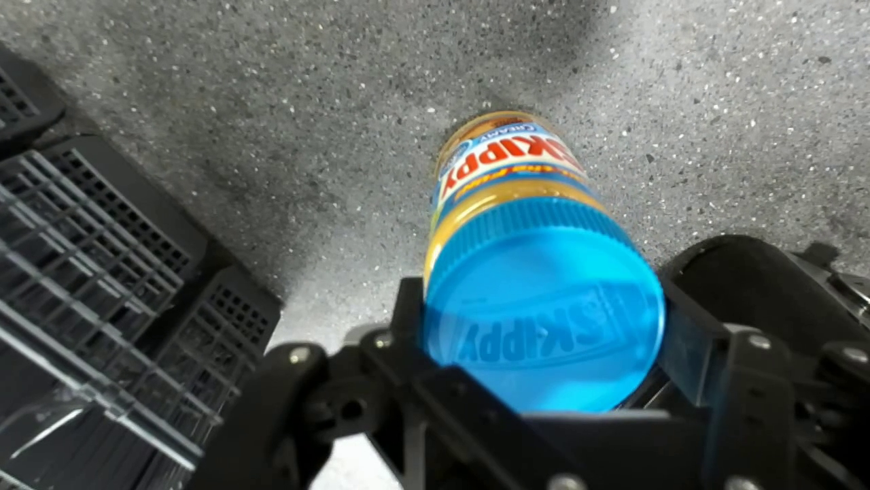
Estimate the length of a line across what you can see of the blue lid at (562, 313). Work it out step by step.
Physical span ≈ 7.3 cm
Endpoints: (447, 242), (650, 368)
Span in pixels = √((650 - 447)² + (368 - 242)²) = 239 px
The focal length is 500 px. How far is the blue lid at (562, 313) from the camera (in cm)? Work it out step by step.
Distance from the camera = focal length · physical span / span in pixels = 500 · 7.3 / 239 = 15.3 cm
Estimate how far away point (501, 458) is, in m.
0.07
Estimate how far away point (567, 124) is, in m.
0.26
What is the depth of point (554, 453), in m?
0.08
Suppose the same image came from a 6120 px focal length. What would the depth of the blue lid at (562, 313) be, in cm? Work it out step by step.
Distance from the camera = focal length · physical span / span in pixels = 6120 · 7.3 / 239 = 186.9 cm
